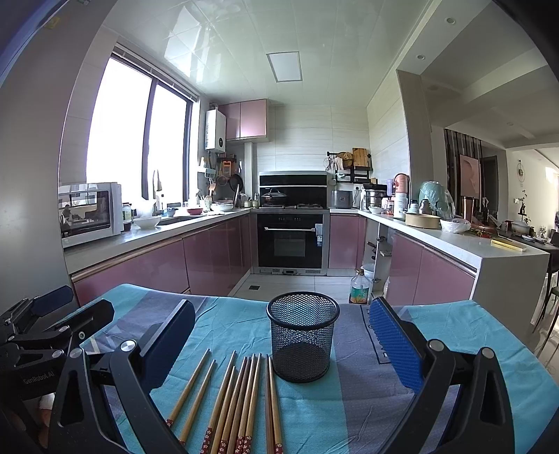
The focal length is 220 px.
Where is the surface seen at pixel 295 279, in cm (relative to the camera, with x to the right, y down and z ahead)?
(16.0, 43.0, 242.0)

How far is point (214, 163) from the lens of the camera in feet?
8.39

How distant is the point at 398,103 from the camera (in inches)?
56.97

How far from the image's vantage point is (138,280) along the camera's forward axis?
0.75m

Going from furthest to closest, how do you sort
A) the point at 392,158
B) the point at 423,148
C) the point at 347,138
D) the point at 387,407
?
the point at 347,138 → the point at 392,158 → the point at 423,148 → the point at 387,407

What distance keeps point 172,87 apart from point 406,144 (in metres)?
2.31

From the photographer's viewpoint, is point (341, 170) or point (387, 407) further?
point (341, 170)

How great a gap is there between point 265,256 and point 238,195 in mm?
833

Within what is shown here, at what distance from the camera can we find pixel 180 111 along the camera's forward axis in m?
1.93

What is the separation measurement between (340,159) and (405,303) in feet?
7.07

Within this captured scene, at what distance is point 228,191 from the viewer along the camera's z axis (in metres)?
2.78

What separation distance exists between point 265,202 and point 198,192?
812mm

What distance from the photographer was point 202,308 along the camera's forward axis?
410 millimetres

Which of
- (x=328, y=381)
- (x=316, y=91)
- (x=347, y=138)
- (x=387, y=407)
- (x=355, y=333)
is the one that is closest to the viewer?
(x=387, y=407)

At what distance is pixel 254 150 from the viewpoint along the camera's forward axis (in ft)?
9.21

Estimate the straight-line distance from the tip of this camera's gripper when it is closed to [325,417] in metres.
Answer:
0.17

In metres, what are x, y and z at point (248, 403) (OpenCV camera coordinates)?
(-0.038, 0.188, 0.196)

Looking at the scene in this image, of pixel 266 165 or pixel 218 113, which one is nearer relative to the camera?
pixel 218 113

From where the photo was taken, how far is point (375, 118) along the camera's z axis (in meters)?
2.21

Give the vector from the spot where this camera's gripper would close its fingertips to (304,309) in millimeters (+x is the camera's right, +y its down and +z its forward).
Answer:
(31, 55, 152)

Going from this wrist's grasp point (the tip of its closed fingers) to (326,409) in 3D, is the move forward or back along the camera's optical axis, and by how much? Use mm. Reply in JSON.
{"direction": "forward", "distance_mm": 58}

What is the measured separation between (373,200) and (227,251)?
1469 mm

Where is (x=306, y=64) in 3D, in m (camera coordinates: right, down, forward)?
(0.252, -1.729, 1.545)

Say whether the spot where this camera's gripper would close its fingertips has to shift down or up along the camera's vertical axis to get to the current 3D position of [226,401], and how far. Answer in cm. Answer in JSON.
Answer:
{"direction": "down", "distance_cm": 15.1}

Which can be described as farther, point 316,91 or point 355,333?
point 316,91

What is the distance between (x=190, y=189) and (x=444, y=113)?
3.60 m

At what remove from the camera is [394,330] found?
8.2cm
